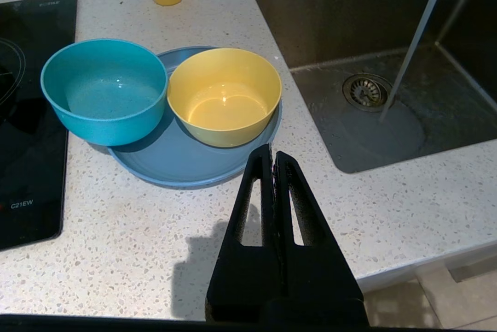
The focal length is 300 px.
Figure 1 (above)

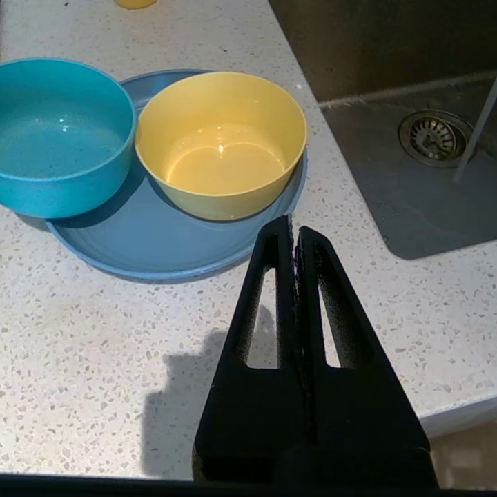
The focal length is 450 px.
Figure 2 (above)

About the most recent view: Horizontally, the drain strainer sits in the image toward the right.
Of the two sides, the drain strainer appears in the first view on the right.
